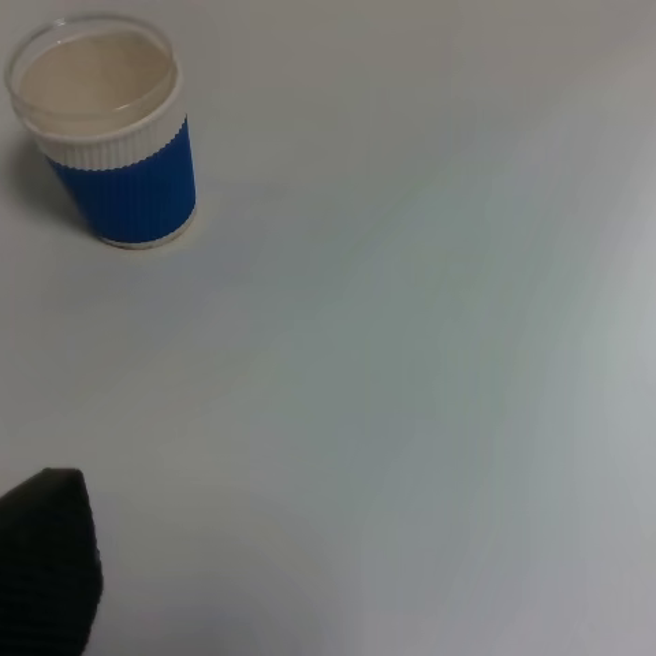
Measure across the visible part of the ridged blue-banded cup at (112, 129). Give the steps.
Actual size: about 6.6 cm
Endpoints: (42, 153), (183, 106)
Size in the image = sqrt((183 - 42)^2 + (153 - 106)^2) = 149 px
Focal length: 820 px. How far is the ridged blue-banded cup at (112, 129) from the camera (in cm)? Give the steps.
Distance = focal length * actual size / size in the image = 820 * 6.6 / 149 = 36.3 cm
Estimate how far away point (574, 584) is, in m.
0.338
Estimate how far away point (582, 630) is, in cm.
32.8
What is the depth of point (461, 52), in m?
0.544
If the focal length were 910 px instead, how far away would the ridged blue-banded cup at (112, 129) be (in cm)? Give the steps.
Distance = focal length * actual size / size in the image = 910 * 6.6 / 149 = 40.3 cm
